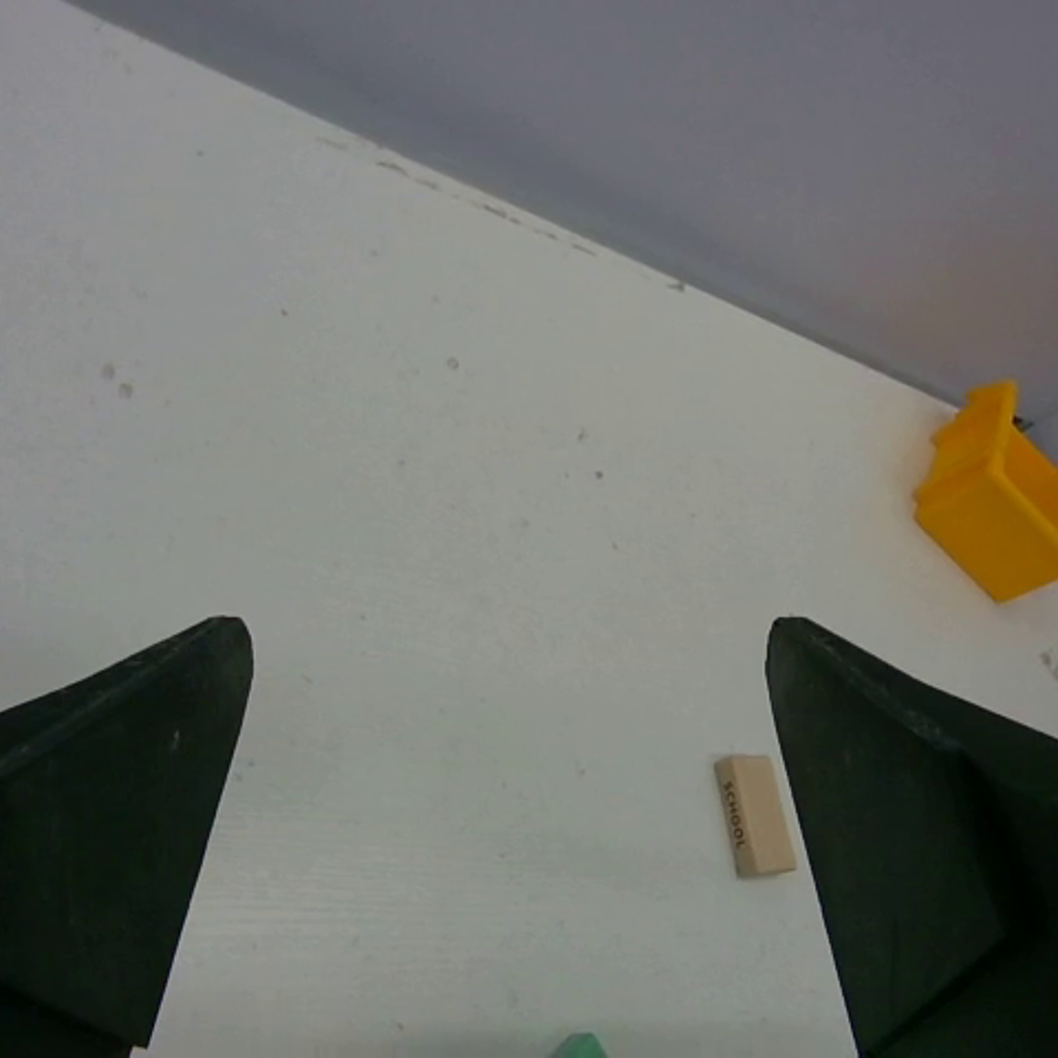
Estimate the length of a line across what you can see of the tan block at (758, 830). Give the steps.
Physical span ≈ 6.0 cm
Edges: (742, 756), (768, 875)
Span in pixels = √((768 - 742)² + (875 - 756)²) = 122 px
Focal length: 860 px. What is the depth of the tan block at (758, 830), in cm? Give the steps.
Depth = focal length · physical span / span in pixels = 860 · 6.0 / 122 = 42.3 cm
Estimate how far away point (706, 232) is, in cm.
67.2
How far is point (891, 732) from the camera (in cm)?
9.8
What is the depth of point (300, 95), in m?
0.549
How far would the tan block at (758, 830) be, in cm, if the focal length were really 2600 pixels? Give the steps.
Depth = focal length · physical span / span in pixels = 2600 · 6.0 / 122 = 127.9 cm
